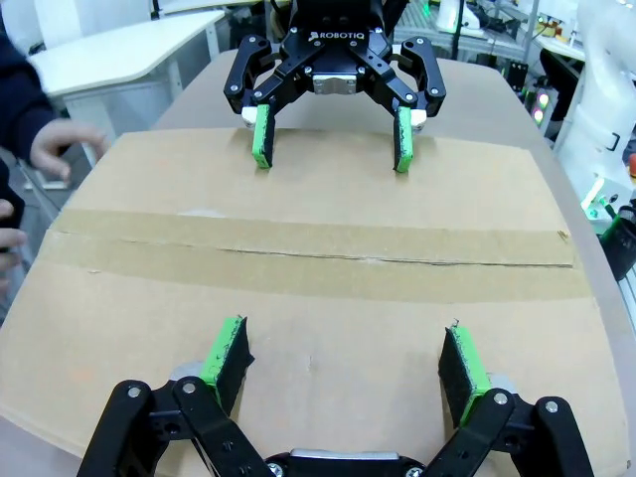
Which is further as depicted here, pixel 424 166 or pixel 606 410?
pixel 424 166

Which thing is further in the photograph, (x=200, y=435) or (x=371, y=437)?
(x=371, y=437)

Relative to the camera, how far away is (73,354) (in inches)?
5.25

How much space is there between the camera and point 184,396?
3.50 inches

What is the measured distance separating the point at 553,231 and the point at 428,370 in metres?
0.12

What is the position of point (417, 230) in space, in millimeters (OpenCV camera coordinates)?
(49, -14, 185)

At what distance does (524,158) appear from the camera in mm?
229

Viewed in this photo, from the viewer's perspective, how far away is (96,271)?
165 mm

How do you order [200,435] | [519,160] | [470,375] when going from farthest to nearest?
1. [519,160]
2. [470,375]
3. [200,435]

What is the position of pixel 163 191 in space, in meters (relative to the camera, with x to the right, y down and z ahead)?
(-0.099, -0.040, 0.202)

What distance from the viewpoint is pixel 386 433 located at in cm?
12.1

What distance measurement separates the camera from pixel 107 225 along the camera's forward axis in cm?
18.6

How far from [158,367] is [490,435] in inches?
4.89

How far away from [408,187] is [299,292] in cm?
9.3

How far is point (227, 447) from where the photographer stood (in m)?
0.07

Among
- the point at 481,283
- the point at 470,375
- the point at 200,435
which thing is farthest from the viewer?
the point at 481,283

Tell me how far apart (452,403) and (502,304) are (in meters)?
0.06

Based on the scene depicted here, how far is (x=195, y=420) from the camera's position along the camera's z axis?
80 mm

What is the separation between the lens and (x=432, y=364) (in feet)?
0.46

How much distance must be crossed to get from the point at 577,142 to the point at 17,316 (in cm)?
79.7

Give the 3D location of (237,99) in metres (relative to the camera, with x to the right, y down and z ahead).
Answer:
(-0.056, -0.100, 0.210)

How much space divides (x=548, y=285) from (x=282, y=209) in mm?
146

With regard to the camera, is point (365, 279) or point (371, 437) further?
point (365, 279)
